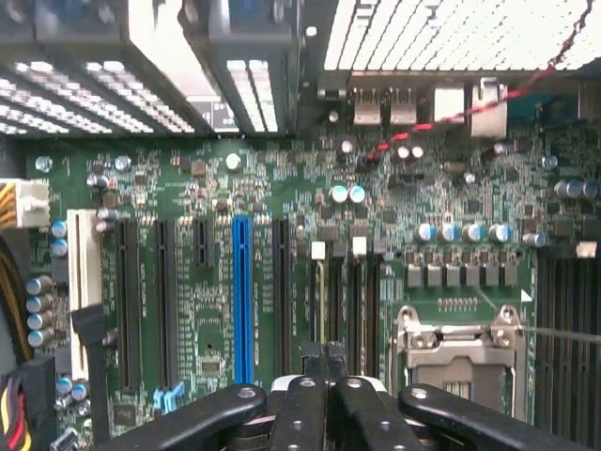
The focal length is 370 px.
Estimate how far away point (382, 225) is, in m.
0.199
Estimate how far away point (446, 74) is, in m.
0.161
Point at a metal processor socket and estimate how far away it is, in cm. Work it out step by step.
Pixel: (460, 352)
Opposite edges: (400, 362), (525, 362)
Span in pixels = 525 - 400 = 125 px
Physical span ≈ 6.9 cm
Distance = focal length * physical span / span in pixels = 370 * 6.9 / 125 = 20.4 cm
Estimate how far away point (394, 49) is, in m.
0.139
